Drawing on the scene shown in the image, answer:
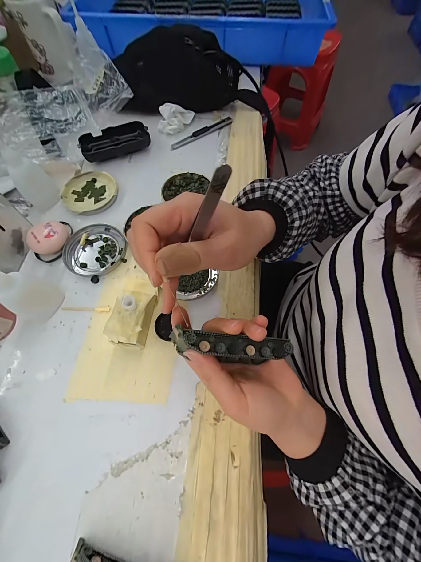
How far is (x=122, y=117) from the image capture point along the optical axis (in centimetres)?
43.5

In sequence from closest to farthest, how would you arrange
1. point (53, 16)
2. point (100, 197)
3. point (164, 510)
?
point (164, 510) < point (100, 197) < point (53, 16)

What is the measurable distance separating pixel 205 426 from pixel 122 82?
1.751 feet

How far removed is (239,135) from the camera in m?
0.412

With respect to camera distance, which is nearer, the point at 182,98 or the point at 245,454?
the point at 245,454

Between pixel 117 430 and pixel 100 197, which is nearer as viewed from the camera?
pixel 117 430

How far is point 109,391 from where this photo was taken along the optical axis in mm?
242

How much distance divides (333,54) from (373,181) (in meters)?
1.595

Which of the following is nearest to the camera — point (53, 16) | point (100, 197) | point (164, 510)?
point (164, 510)

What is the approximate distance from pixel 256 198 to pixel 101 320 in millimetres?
226

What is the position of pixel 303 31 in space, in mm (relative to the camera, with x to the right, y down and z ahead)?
(182, -486, 444)

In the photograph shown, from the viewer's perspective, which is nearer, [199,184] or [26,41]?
[199,184]

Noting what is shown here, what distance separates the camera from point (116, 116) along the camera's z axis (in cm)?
43.0

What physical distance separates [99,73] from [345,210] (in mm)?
477

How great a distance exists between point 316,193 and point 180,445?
0.327 metres

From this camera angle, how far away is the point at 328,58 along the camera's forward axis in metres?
1.233

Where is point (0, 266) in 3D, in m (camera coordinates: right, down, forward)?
(-0.254, -0.017, 0.276)

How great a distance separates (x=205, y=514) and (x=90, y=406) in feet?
0.480

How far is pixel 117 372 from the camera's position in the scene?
24.9 cm

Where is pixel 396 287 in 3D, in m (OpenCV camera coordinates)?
(0.150, 0.005, 0.184)

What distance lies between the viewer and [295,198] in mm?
232

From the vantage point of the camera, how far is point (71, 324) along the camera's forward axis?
0.271m

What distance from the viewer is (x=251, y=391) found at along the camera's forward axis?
0.184 meters
